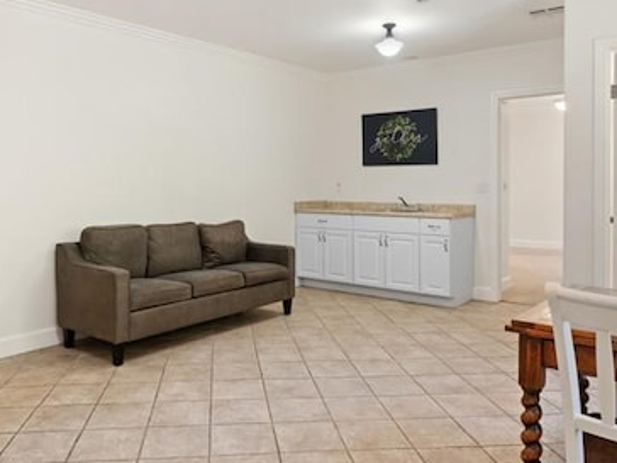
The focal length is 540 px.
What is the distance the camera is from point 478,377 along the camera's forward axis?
3.54 meters

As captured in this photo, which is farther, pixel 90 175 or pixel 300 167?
pixel 300 167

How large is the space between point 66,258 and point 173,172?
1365mm

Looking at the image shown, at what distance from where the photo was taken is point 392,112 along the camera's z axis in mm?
6202

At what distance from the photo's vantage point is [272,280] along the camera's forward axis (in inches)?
186

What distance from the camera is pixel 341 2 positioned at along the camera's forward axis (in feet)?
12.7

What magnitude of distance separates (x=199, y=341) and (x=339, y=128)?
138 inches

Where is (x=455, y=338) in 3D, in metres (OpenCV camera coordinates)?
(1.12, 0.81, 4.38)

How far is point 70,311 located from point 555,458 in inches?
121

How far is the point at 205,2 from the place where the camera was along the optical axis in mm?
3792

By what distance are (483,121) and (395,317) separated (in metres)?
2.24

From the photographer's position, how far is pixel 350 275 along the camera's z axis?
19.4ft

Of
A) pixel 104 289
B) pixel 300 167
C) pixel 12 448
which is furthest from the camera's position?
pixel 300 167

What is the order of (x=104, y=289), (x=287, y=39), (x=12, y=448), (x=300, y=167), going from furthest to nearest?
(x=300, y=167), (x=287, y=39), (x=104, y=289), (x=12, y=448)

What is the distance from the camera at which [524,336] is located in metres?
1.94

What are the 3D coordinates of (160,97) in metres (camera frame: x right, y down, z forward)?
(-1.33, -1.20, 4.63)

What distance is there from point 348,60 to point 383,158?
1.20 meters

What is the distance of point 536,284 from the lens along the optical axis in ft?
21.7

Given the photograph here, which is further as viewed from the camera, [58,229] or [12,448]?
[58,229]

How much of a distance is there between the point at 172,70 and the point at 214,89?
0.55 meters

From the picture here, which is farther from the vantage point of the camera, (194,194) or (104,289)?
(194,194)

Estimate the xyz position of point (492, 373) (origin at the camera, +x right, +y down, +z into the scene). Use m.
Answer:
(1.14, 0.88, 3.60)

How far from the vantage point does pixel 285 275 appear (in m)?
4.85
